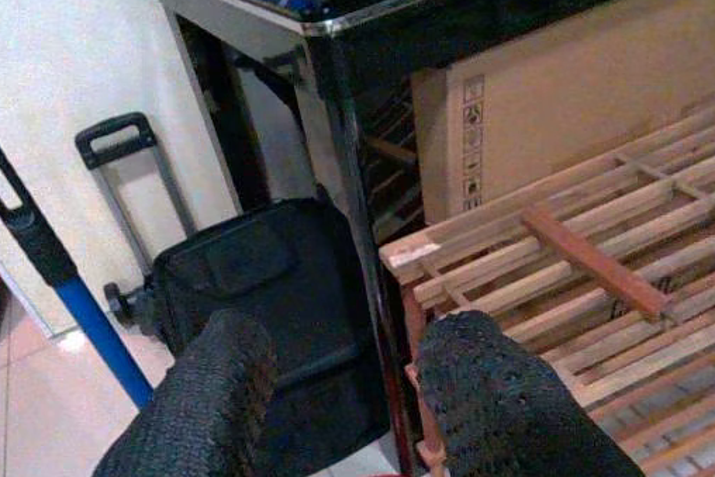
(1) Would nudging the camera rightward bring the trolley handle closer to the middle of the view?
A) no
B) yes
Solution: A)
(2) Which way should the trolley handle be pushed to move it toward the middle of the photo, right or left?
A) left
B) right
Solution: B)
